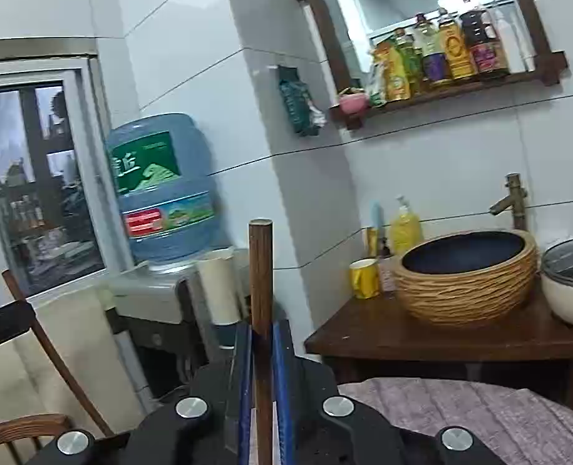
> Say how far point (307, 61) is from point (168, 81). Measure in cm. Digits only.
44.8
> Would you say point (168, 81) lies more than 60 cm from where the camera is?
Yes
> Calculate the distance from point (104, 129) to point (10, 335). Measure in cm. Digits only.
109.8
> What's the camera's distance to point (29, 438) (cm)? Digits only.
71.8
